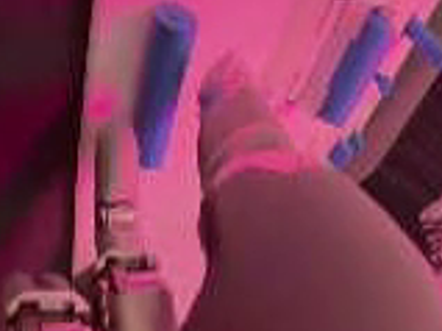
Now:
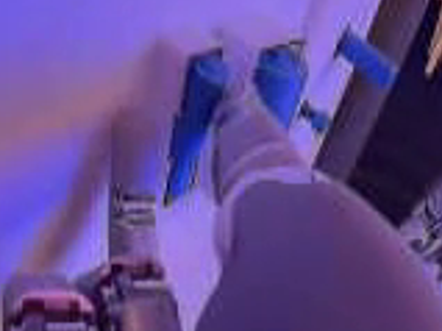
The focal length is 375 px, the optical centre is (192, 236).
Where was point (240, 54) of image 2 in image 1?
[358, 0]
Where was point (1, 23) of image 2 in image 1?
out of view
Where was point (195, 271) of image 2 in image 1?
hidden
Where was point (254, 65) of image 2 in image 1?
[365, 11]
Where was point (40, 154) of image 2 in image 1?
[230, 22]
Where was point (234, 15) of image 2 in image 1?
out of view
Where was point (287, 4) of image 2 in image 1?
out of view
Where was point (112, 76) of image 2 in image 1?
out of view
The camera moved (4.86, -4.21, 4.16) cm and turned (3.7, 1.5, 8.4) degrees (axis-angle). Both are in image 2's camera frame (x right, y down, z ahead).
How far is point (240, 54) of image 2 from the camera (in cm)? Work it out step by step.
Same point in image 1: (358, 0)
Lens distortion: too large to triangulate
Depth ≈ 13.4 cm
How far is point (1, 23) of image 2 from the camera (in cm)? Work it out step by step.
Same point in image 1: out of view, so can't triangulate
Depth ≈ 7.7 cm
